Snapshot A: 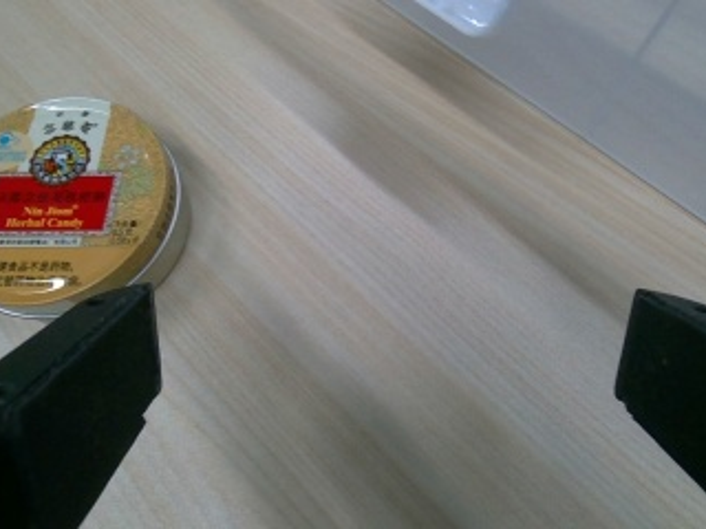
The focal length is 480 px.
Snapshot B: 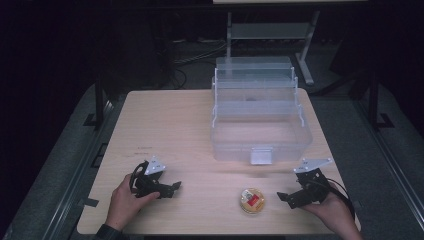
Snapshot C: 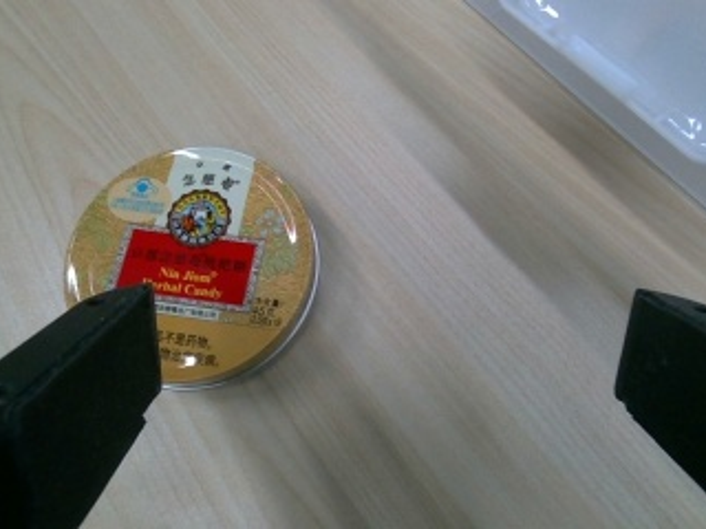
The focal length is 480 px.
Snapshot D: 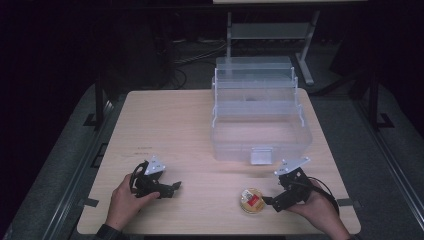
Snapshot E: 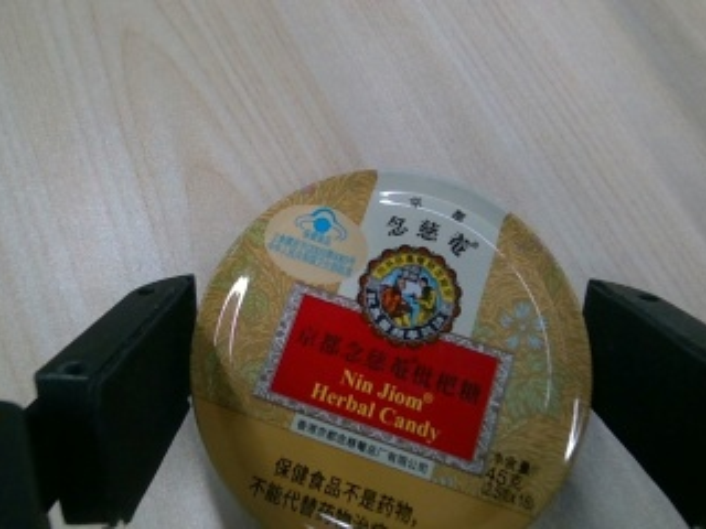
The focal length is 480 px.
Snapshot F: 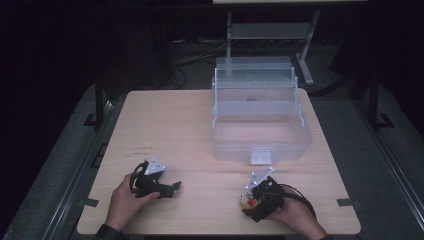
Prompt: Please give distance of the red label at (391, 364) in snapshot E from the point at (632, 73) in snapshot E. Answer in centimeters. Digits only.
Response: 9.9

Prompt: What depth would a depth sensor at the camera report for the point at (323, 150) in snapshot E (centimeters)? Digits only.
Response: 11.7

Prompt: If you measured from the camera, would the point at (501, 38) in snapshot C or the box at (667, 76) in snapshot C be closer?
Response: box at (667, 76) in snapshot C

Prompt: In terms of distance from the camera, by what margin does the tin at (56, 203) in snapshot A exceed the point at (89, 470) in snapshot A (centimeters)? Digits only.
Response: 7.0

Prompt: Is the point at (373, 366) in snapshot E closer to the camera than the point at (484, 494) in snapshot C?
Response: Yes.

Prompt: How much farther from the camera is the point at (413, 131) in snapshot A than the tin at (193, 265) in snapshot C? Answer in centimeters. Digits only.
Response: 4.2

